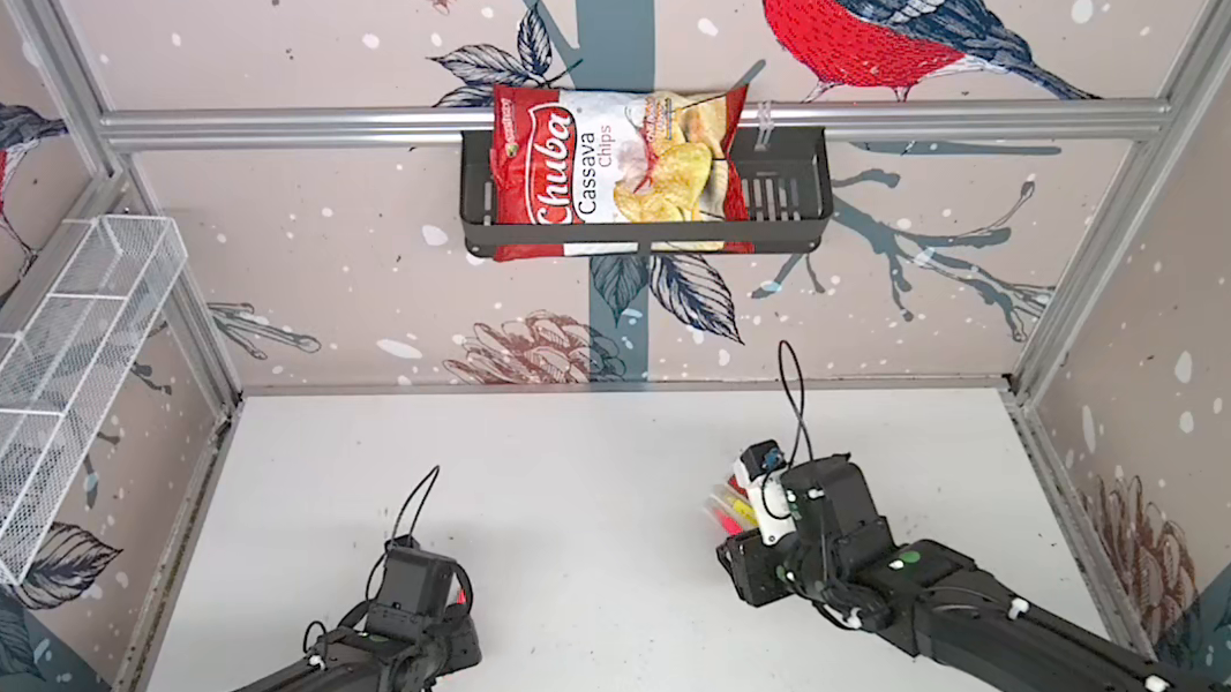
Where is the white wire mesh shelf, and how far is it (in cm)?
(98, 302), 89.2 cm
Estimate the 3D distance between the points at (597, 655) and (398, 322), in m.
0.56
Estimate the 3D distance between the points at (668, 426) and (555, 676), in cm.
42.3
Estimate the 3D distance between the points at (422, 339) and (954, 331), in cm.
76.7
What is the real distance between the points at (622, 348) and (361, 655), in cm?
69.7
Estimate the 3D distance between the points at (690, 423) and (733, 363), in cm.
12.4
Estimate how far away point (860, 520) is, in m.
0.67
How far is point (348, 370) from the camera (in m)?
1.26
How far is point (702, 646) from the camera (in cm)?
97.5
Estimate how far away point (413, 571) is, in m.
0.74
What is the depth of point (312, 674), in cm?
58.9
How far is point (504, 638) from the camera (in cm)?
97.8
